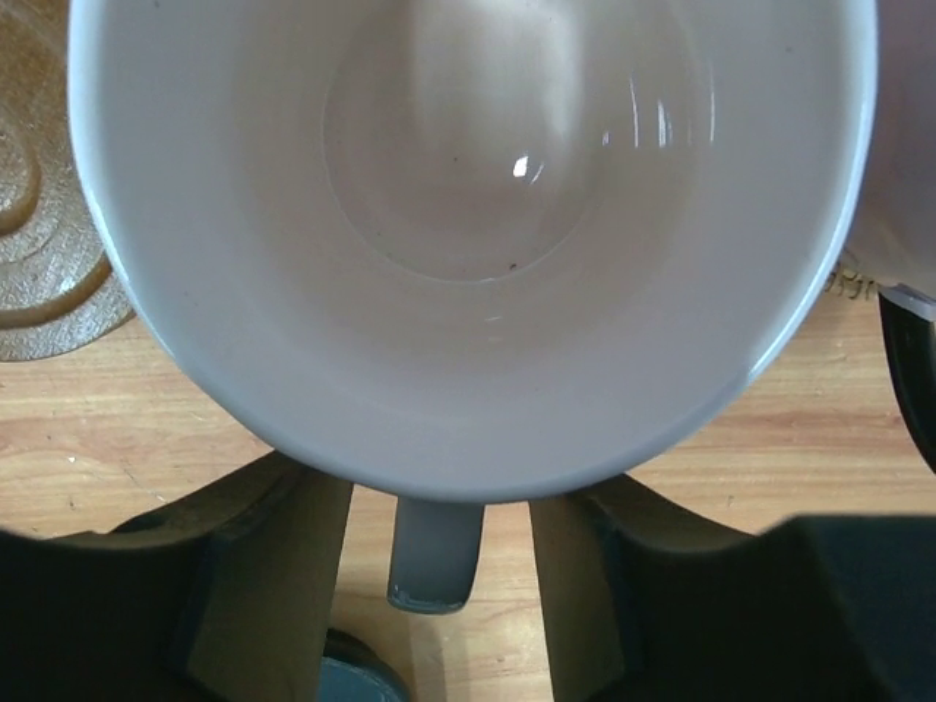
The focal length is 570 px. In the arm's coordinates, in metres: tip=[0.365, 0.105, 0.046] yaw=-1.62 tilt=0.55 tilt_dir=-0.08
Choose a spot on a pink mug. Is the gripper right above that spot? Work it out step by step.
Pink mug: pixel (468, 220)
Going straight down, the gripper lands at: (439, 421)
Gap right in the picture ~ 0.008 m
Gap up in the picture ~ 0.050 m
Picture right, in the arm's axes = (cos(yaw), sin(yaw)) = (cos(-1.62), sin(-1.62)) = (-0.049, -0.999)
Picture up, in the arm's axes = (-sin(yaw), cos(yaw)) = (0.999, -0.049)
Move = gap right * picture right + gap up * picture up = 0.008 * (-0.049, -0.999) + 0.050 * (0.999, -0.049) = (0.050, -0.010) m
New position = tip + move = (0.365, 0.105) + (0.050, -0.010) = (0.415, 0.095) m
Length of the move = sqrt(0.050**2 + (-0.010)**2) = 0.051 m
Lined up (within 0.02 m)? 0.051 >= 0.02, so no
